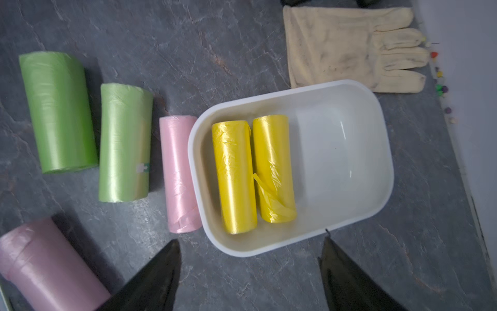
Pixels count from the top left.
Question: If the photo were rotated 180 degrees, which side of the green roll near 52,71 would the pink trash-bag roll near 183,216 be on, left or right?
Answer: left

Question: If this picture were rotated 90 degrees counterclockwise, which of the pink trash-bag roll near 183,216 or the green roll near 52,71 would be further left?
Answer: the green roll

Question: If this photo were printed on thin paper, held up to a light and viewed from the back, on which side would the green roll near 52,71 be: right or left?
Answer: right

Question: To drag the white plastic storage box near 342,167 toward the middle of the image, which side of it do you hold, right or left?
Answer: left

